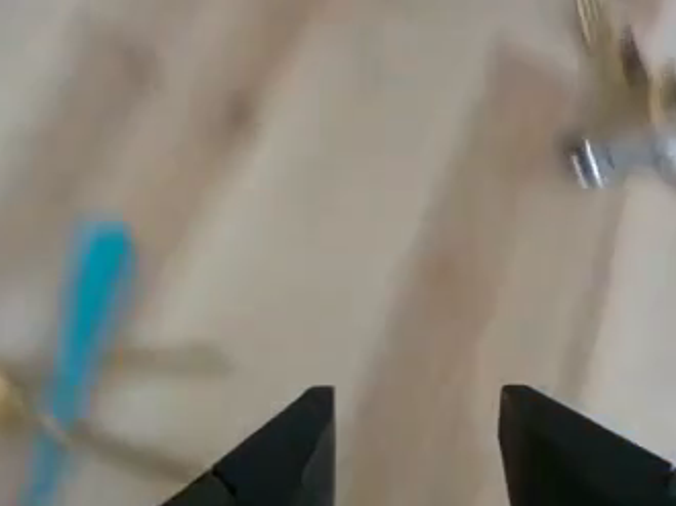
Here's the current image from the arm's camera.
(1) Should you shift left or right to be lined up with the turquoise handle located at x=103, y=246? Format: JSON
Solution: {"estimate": "left"}
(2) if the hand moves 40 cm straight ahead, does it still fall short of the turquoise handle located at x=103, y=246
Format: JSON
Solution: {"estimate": false}
